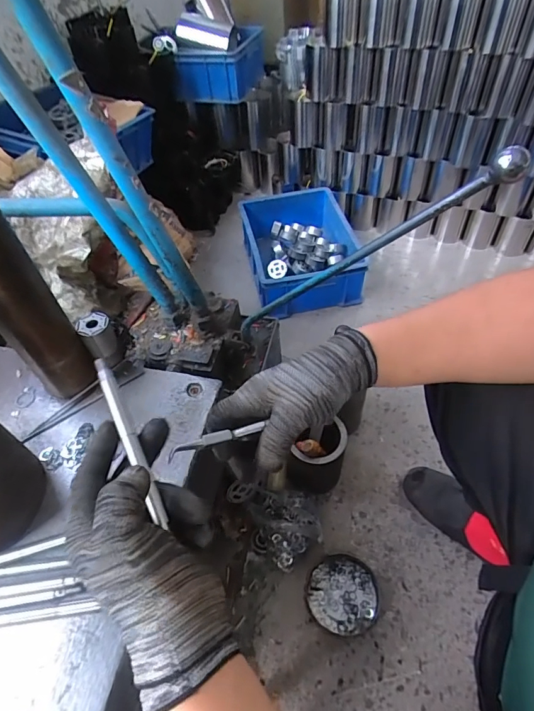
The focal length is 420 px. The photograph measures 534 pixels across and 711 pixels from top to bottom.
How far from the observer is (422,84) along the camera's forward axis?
1067 millimetres

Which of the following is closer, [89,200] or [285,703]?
[89,200]

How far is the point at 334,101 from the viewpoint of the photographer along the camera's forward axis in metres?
1.18

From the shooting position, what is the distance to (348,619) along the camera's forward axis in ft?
2.37

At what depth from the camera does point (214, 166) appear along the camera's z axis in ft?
5.08

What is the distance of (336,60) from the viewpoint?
43.79 inches

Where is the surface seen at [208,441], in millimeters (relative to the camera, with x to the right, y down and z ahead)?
(-48, 71, 351)

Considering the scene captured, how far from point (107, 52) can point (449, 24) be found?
87.8 centimetres

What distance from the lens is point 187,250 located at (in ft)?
4.55

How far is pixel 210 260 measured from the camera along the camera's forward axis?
136.8 cm

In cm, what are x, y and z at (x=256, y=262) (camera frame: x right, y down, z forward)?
(-2.9, -25.8, 117.5)

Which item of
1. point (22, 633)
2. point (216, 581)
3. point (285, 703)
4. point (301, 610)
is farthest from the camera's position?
point (301, 610)

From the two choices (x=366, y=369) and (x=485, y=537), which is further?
(x=485, y=537)

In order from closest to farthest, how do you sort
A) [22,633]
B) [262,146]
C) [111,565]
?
[111,565]
[22,633]
[262,146]

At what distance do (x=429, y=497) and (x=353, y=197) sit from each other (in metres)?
0.98

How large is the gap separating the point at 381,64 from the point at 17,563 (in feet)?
4.20

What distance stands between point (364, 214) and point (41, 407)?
1226 mm

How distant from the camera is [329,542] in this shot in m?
0.80

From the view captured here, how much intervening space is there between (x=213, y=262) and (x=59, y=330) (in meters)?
0.94

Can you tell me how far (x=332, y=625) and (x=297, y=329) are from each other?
2.221 ft

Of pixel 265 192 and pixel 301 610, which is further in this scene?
pixel 265 192

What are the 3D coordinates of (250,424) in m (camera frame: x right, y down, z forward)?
(-0.015, 0.062, 0.378)

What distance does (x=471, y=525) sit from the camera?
728 millimetres
